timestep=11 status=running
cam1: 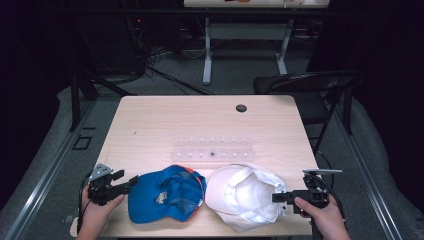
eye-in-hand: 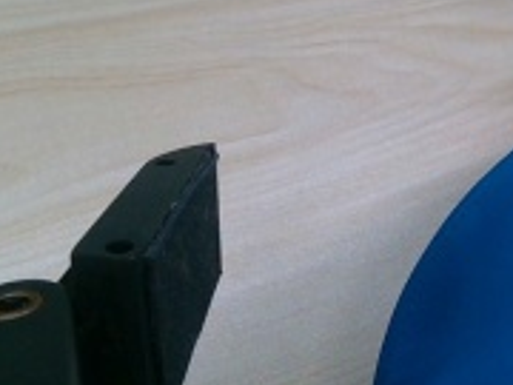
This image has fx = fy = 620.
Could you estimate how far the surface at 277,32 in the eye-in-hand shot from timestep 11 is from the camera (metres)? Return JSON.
{"estimate_m": 0.211}
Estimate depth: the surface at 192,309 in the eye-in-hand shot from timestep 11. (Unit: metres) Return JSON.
{"estimate_m": 0.091}
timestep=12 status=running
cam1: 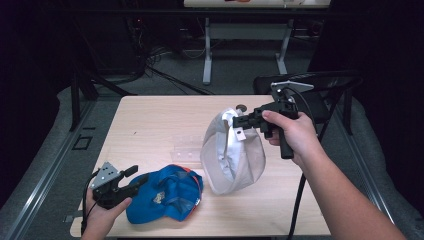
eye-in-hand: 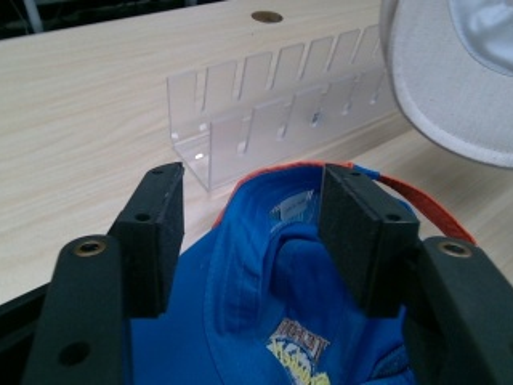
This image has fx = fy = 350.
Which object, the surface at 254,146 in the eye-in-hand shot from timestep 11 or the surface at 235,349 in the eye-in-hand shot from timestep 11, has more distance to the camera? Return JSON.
{"estimate": "surface at 254,146 in the eye-in-hand shot from timestep 11"}
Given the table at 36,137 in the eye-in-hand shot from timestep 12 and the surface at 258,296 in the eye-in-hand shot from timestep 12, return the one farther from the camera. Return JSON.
{"estimate": "table at 36,137 in the eye-in-hand shot from timestep 12"}
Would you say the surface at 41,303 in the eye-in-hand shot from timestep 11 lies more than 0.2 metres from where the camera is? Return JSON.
{"estimate": false}
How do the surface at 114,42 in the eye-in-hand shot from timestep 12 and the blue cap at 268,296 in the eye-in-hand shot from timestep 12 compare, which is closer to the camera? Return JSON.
{"estimate": "blue cap at 268,296 in the eye-in-hand shot from timestep 12"}
